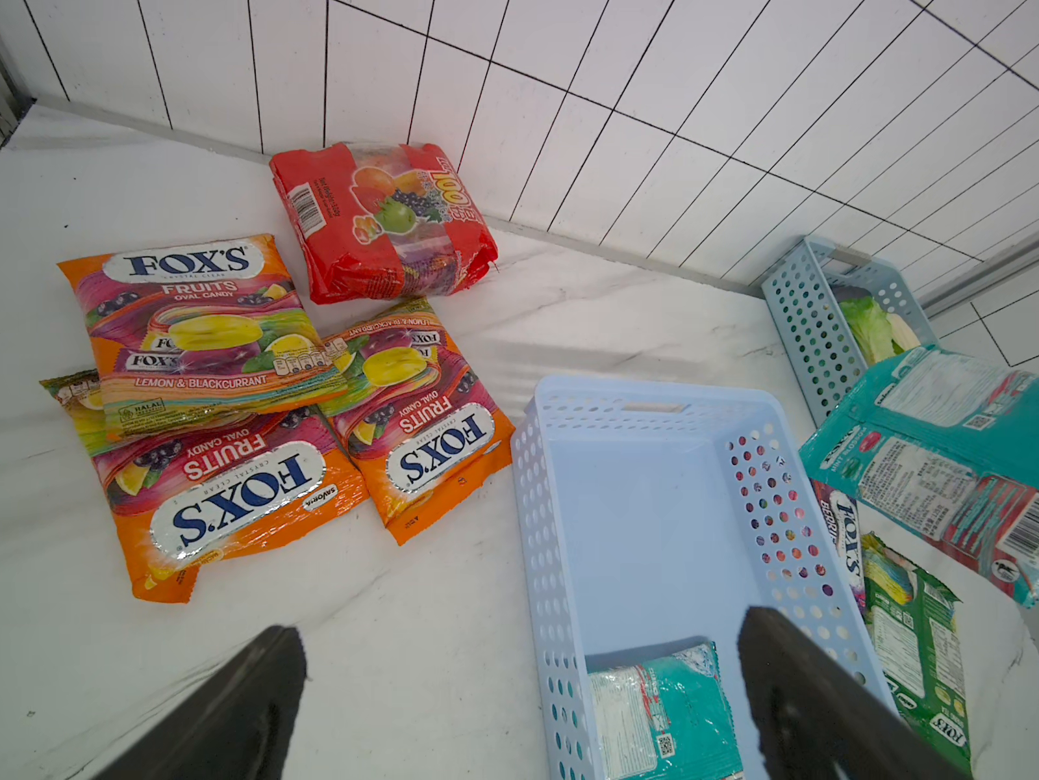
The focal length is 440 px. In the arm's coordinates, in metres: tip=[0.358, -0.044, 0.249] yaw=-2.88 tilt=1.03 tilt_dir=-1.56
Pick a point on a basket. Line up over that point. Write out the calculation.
Basket: at (654, 554)
Where the gripper would land: (358, 649)
Offset right in the image ≈ 0.246 m
Offset up in the image ≈ 0.070 m
Image right, in the arm's axes = (cos(yaw), sin(yaw)) = (cos(-2.88), sin(-2.88)) = (-0.966, -0.259)
Image up, in the arm's axes = (-sin(yaw), cos(yaw)) = (0.259, -0.966)
Move = offset right × image right + offset up × image up = 0.246 × (-0.966, -0.259) + 0.070 × (0.259, -0.966) = (-0.220, -0.131) m
Goal = tip + move = (0.358, -0.044) + (-0.220, -0.131) = (0.138, -0.175) m
Length of the move = √((-0.220)² + (-0.131)²) = 0.256 m
Already lined up (within 0.02 m)? 0.256 ≥ 0.02, so no
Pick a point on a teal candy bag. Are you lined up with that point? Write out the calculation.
Teal candy bag: at (663, 708)
Where the gripper would land: (358, 649)
Offset right in the image ≈ 0.032 m
Offset up in the image ≈ -0.013 m
Image right, in the arm's axes = (cos(yaw), sin(yaw)) = (cos(-2.88), sin(-2.88)) = (-0.966, -0.259)
Image up, in the arm's axes = (-sin(yaw), cos(yaw)) = (0.259, -0.966)
Move = offset right × image right + offset up × image up = 0.032 × (-0.966, -0.259) + (-0.013) × (0.259, -0.966) = (-0.034, 0.004) m
Goal = tip + move = (0.358, -0.044) + (-0.034, 0.004) = (0.324, -0.040) m
Length of the move = √((-0.034)² + 0.004²) = 0.034 m
Lined up (within 0.02 m)? 0.034 ≥ 0.02, so no
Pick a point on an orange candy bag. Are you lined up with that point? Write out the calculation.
Orange candy bag: at (420, 424)
Where the gripper would land: (358, 649)
Offset right in the image ≈ 0.023 m
Offset up in the image ≈ 0.141 m
Image right, in the arm's axes = (cos(yaw), sin(yaw)) = (cos(-2.88), sin(-2.88)) = (-0.966, -0.259)
Image up, in the arm's axes = (-sin(yaw), cos(yaw)) = (0.259, -0.966)
Move = offset right × image right + offset up × image up = 0.023 × (-0.966, -0.259) + 0.141 × (0.259, -0.966) = (0.014, -0.142) m
Goal = tip + move = (0.358, -0.044) + (0.014, -0.142) = (0.372, -0.186) m
Length of the move = √(0.014² + (-0.142)²) = 0.143 m
Lined up (within 0.02 m)? 0.143 ≥ 0.02, so no
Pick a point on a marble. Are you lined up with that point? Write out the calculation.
Marble: at (17, 667)
Where the gripper would land: (358, 649)
Offset right in the image ≈ -0.172 m
Offset up in the image ≈ -0.007 m
Image right, in the arm's axes = (cos(yaw), sin(yaw)) = (cos(-2.88), sin(-2.88)) = (-0.966, -0.259)
Image up, in the arm's axes = (-sin(yaw), cos(yaw)) = (0.259, -0.966)
Move = offset right × image right + offset up × image up = -0.172 × (-0.966, -0.259) + (-0.007) × (0.259, -0.966) = (0.164, 0.051) m
Goal = tip + move = (0.358, -0.044) + (0.164, 0.051) = (0.522, 0.007) m
Length of the move = √(0.164² + 0.051²) = 0.172 m
Lined up (within 0.02 m)? 0.172 ≥ 0.02, so no
